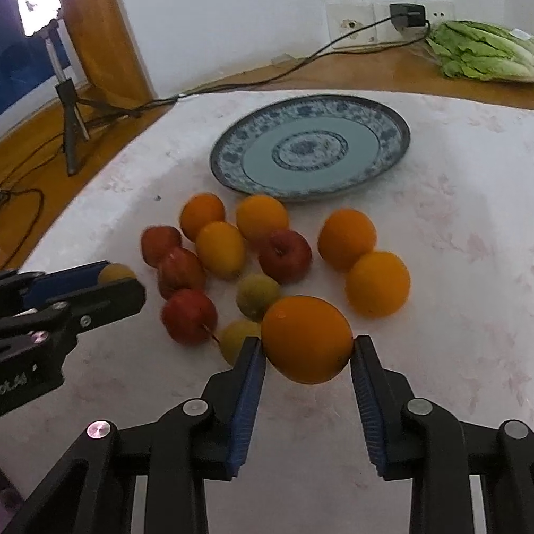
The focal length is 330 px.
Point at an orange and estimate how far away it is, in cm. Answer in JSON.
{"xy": [307, 339], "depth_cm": 10.7}
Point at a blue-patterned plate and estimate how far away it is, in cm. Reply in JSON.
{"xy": [319, 145], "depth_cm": 28.2}
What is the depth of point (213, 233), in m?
0.194
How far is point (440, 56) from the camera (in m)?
0.393
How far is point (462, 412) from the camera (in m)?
0.136
